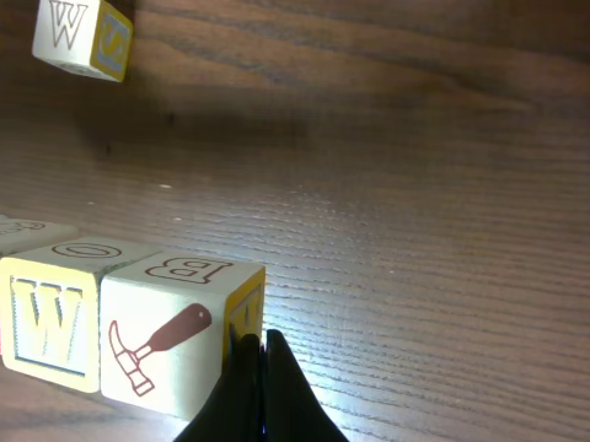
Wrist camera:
### what move, relative to the hand itself, reaches the hammer at <189, 321>
(Unit: centimetres) Roughly is fine. Format: JSON Count right and down and forward as positive.
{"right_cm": -1, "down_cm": -2, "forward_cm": -1}

